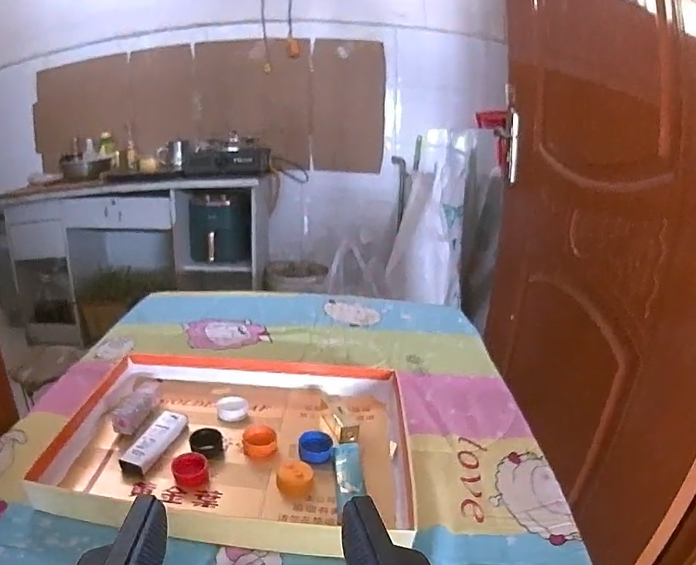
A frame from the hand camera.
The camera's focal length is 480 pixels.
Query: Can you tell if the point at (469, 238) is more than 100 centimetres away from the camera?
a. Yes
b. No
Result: a. Yes
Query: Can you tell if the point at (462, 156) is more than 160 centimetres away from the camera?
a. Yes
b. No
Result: a. Yes
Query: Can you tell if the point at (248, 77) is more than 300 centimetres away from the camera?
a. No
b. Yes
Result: a. No
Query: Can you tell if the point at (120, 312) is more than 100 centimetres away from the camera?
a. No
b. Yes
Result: b. Yes
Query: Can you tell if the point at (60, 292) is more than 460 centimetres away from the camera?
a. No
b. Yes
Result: a. No
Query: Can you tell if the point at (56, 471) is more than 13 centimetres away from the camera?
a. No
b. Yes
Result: b. Yes
